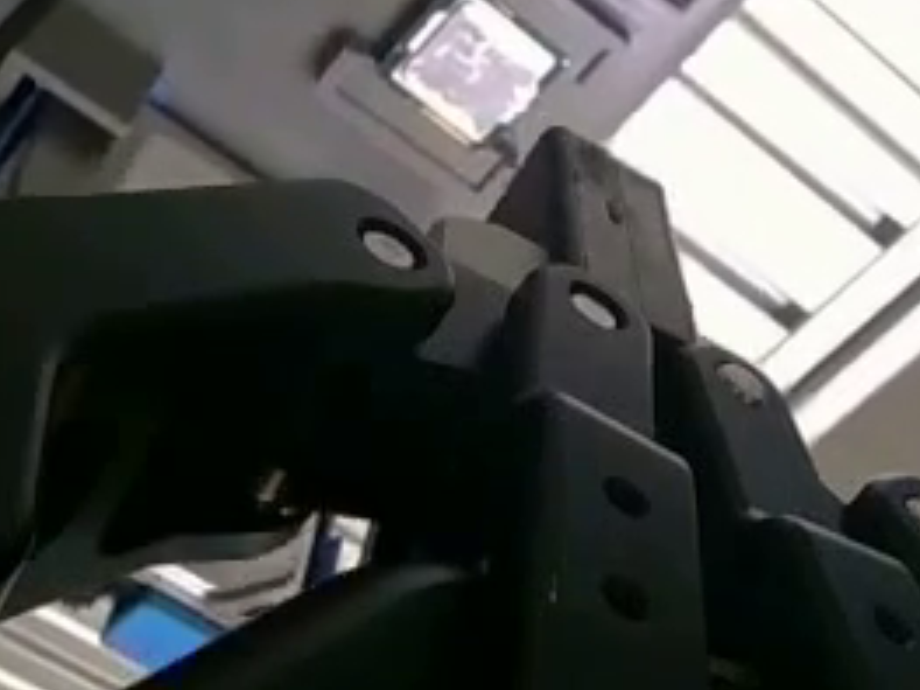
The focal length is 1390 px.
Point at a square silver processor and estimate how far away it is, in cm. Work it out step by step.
Pixel: (473, 68)
Edge pixels: (419, 21), (523, 110)
Apparent size = √((523 - 419)² + (110 - 21)²) = 137 px
Physical size ≈ 3.6 cm
Distance = focal length × physical size / apparent size = 1390 × 3.6 / 137 = 36.5 cm
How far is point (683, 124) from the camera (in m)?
0.39
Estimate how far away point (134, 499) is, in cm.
9.8
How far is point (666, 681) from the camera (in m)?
0.08
